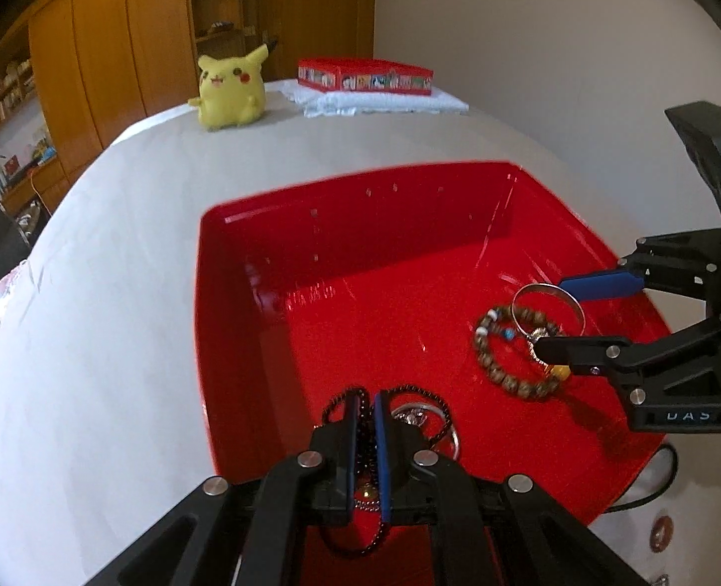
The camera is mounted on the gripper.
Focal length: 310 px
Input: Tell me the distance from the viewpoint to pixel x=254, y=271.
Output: 21.0 cm
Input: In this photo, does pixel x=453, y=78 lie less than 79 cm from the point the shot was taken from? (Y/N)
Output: N
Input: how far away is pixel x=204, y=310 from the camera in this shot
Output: 12.8 cm
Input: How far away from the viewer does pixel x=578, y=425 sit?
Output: 14.7 cm
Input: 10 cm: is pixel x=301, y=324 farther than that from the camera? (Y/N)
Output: Y
